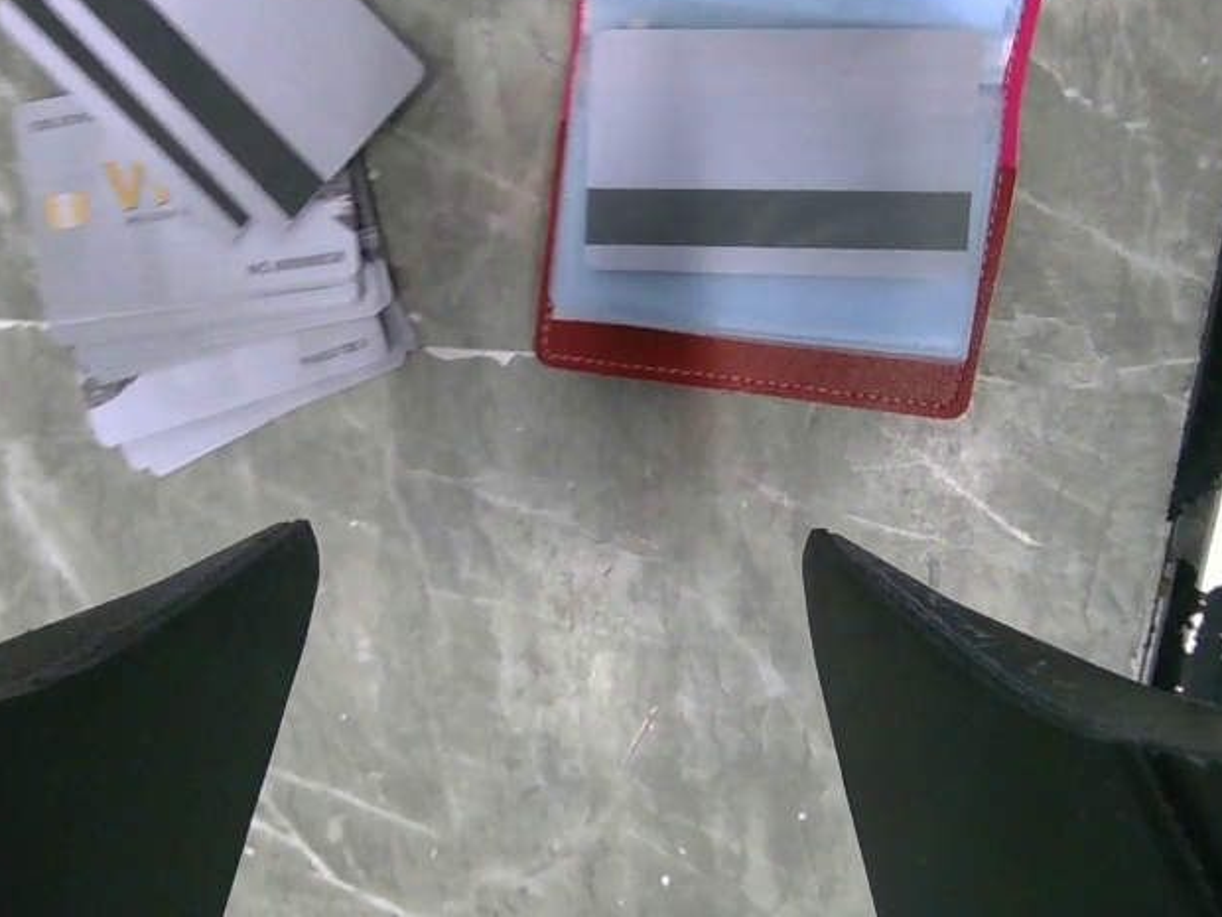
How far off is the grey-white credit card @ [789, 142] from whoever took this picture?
Roughly 19.2 cm.
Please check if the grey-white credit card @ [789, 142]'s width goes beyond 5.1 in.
Nope.
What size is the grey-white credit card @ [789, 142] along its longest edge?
8.7 cm, roughly.
